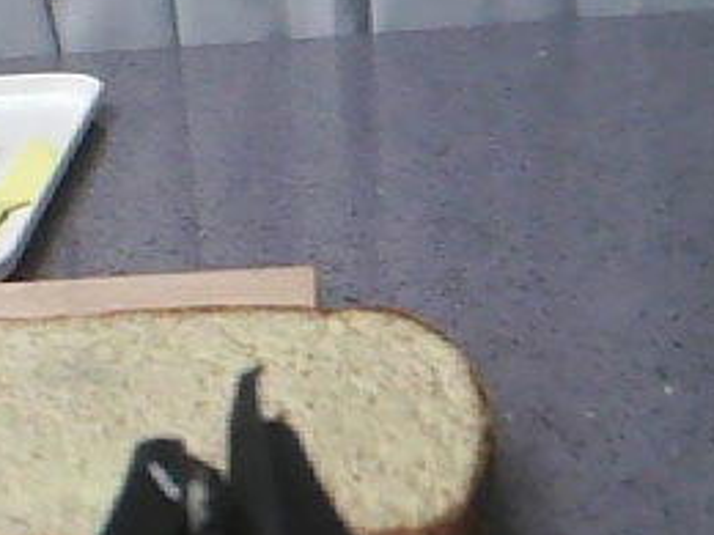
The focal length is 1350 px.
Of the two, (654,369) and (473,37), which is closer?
(654,369)

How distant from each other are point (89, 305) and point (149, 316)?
0.06 m

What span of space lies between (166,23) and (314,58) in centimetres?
9.9

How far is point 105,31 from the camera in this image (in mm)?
772

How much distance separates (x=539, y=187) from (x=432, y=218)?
49 mm

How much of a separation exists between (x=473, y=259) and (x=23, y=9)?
0.40m

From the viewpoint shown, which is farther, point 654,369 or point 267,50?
point 267,50

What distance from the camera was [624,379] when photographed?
1.278 ft

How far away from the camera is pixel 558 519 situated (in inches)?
12.98

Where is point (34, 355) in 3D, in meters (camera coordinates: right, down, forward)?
(-0.082, 0.023, 0.339)

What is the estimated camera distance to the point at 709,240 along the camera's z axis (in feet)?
1.57

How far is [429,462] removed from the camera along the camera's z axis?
0.949ft

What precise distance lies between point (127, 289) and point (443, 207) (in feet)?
0.48

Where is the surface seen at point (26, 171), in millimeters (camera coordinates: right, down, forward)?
(-140, -40, 563)

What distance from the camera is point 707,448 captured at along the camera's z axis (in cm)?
35.7

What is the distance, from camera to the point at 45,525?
271 millimetres

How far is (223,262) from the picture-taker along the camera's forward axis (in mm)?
482

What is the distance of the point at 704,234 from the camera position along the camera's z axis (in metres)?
0.48

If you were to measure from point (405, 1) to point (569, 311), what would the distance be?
0.38 metres

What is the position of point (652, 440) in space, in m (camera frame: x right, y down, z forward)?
(0.074, 0.043, 0.360)
